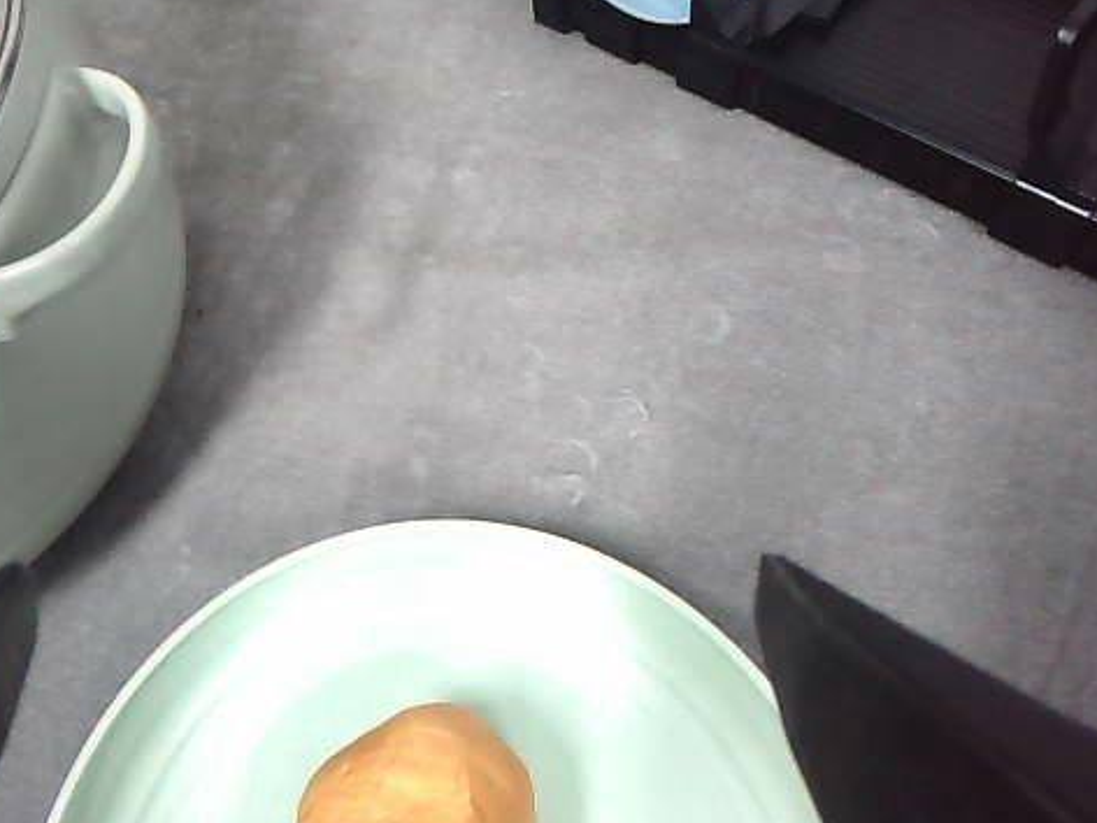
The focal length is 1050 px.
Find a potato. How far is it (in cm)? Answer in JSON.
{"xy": [419, 817], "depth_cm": 22.5}
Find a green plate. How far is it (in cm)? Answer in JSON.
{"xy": [672, 800], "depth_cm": 26.4}
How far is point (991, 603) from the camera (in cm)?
27.8
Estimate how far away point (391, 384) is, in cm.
34.9
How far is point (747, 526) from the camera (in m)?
0.302
